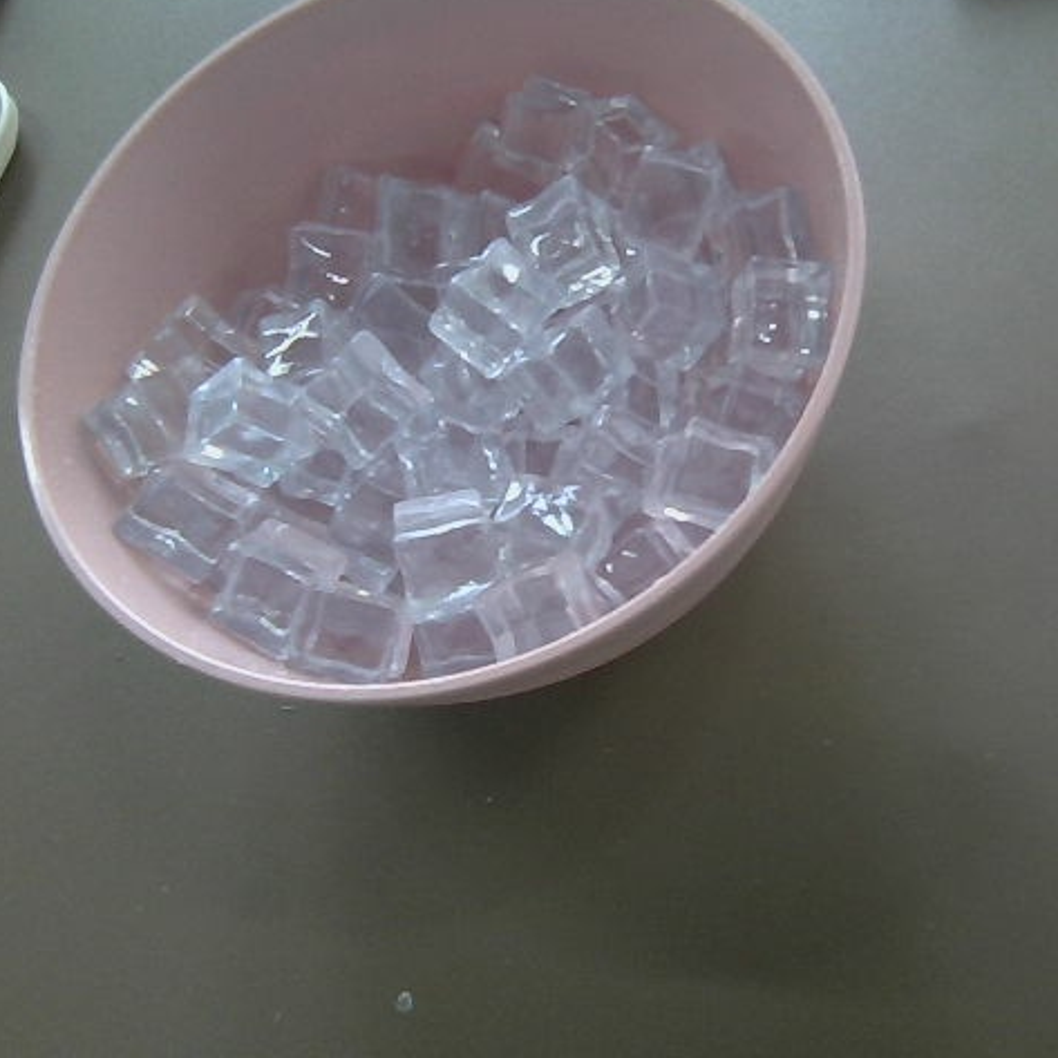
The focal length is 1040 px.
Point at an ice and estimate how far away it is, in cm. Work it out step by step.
Location: (186, 515)
Edge pixels: (139, 488), (230, 540)
Size in the image = √((230 − 139)² + (540 − 488)²) = 105 px
Physical size ≈ 2.6 cm
Distance = focal length × physical size ÷ size in the image = 1040 × 2.6 ÷ 105 = 25.8 cm
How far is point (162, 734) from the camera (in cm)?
32.4
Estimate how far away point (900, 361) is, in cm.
30.7
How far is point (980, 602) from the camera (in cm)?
27.9
